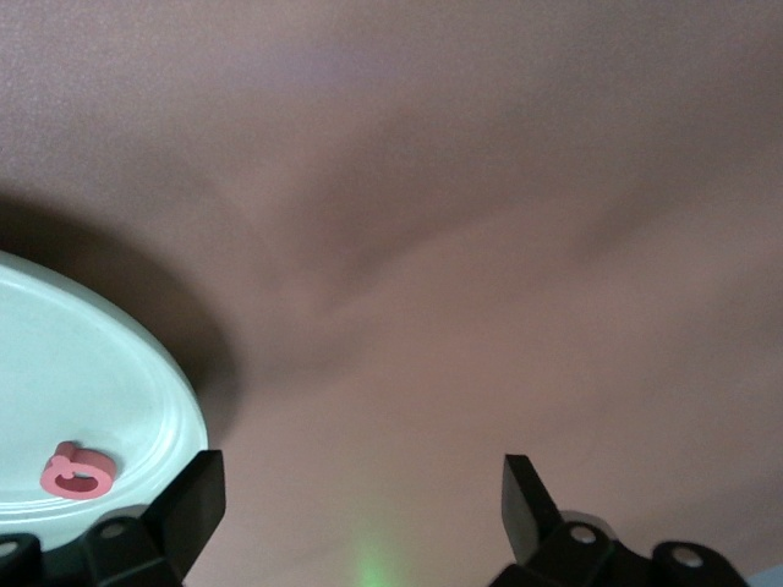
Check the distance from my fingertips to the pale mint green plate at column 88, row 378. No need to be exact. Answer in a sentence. Distance is 137 mm.
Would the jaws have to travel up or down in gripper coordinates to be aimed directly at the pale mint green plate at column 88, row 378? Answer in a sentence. Move the gripper up.
